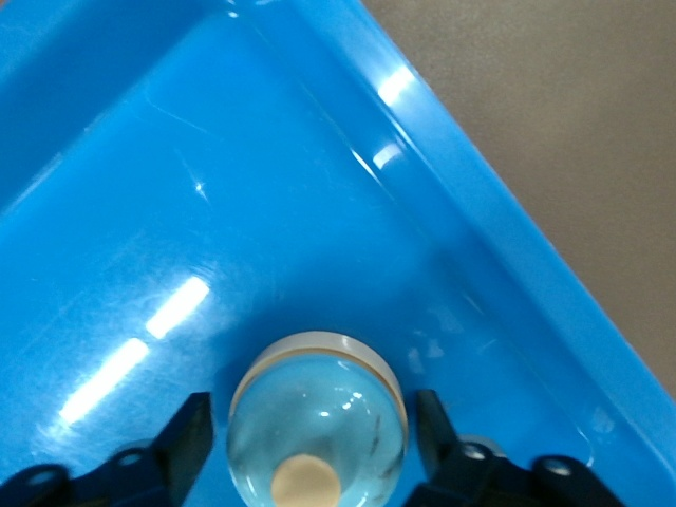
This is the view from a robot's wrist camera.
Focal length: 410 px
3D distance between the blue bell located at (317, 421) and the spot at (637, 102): 15 cm
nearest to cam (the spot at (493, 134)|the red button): not in the image
